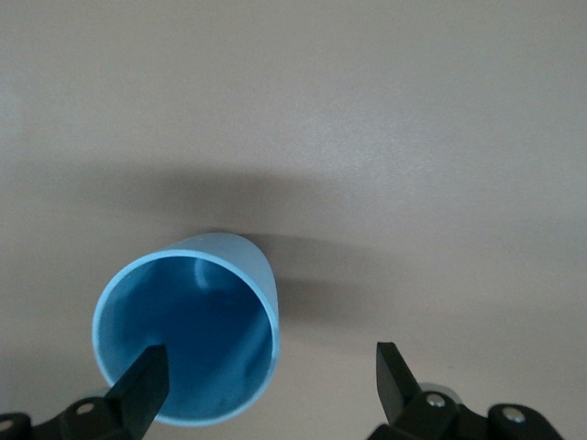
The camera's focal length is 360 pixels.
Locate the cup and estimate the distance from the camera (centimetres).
[187, 335], 20.5 cm

